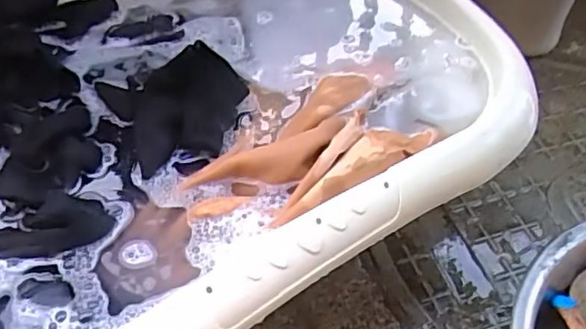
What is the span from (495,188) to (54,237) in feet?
2.07

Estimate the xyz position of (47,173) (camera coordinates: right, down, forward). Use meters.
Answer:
(-0.231, 0.008, 0.557)

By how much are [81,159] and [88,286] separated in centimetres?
13.7

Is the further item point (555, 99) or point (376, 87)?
point (555, 99)

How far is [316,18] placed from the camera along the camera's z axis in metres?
0.78

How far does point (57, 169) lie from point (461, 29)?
0.51 m

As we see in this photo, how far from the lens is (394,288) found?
0.76 m

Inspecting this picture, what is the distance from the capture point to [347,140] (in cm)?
57.6

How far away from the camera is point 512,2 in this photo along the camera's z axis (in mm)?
1052

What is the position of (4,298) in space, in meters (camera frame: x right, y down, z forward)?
(-0.232, 0.108, 0.477)

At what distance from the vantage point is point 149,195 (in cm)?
56.1

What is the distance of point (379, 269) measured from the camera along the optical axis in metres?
0.78

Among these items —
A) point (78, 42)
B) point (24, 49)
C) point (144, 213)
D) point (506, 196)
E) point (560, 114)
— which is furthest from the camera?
point (560, 114)

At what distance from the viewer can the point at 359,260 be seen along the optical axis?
2.561 feet

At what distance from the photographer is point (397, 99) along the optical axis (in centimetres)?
66.7

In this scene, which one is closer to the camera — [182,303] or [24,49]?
[182,303]

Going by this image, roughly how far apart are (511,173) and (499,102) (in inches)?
10.67

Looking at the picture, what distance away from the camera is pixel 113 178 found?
56.4 cm

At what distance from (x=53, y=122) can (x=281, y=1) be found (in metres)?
0.33

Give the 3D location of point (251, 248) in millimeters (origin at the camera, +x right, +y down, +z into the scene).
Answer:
(-36, 74, 519)

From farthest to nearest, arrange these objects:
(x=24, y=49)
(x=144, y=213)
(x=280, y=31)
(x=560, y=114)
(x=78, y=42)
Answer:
(x=560, y=114), (x=280, y=31), (x=78, y=42), (x=24, y=49), (x=144, y=213)

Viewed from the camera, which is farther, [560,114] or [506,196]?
[560,114]

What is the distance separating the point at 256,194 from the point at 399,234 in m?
0.32
